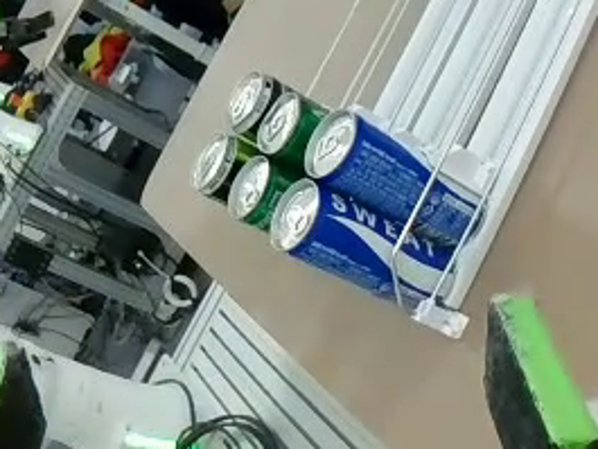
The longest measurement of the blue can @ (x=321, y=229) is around 12.9 centimeters.
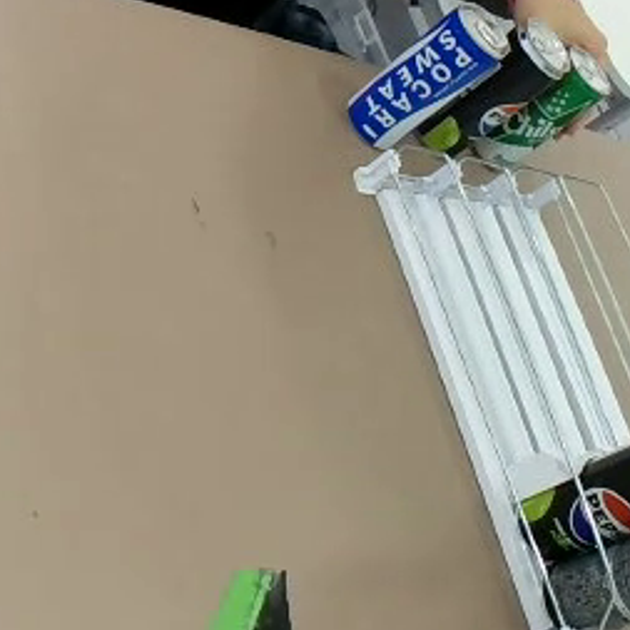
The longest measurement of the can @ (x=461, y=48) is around 14.0 centimeters.
